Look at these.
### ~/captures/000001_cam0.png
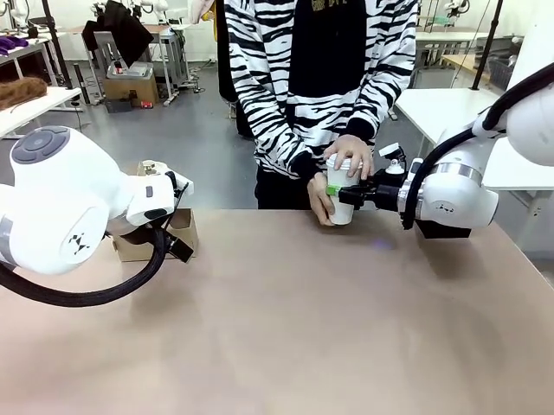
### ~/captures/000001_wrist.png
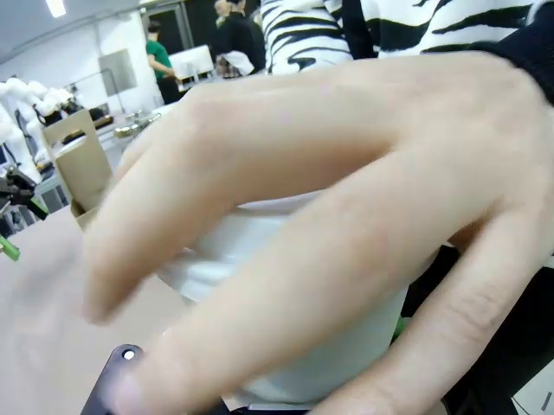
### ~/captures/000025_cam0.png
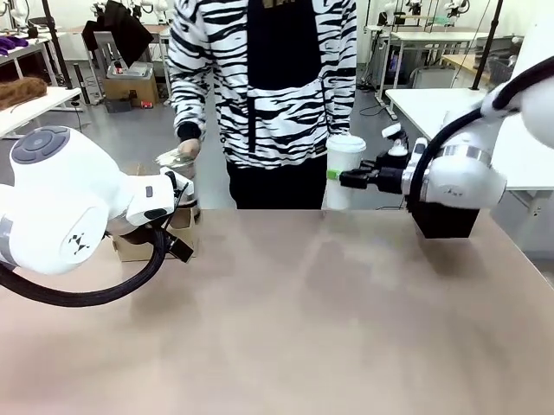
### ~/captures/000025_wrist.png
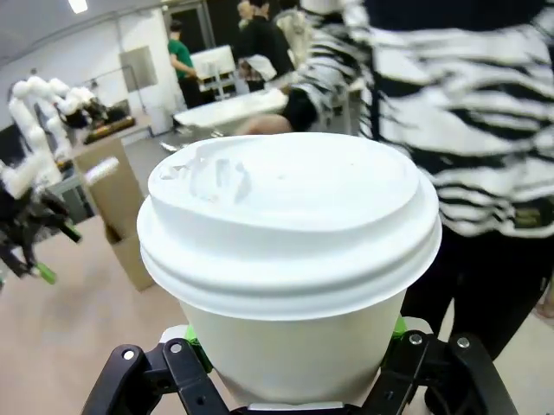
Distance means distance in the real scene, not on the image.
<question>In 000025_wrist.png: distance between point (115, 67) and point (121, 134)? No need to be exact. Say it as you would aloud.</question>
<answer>Four hundred nineteen centimetres.</answer>
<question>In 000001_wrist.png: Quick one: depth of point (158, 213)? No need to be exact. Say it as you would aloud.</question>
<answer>Seven centimetres.</answer>
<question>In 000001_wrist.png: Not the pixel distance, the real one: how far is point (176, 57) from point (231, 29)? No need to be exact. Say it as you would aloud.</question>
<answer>Two hundred six centimetres.</answer>
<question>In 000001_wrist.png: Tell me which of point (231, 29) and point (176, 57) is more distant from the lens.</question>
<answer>Point (176, 57).</answer>
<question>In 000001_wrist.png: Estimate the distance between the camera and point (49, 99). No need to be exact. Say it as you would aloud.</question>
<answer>One hundred fifty-seven centimetres.</answer>
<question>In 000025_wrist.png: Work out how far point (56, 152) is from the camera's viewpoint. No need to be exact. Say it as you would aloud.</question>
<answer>Two hundred twenty-six centimetres.</answer>
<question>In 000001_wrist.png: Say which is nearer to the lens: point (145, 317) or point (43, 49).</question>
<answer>Point (145, 317).</answer>
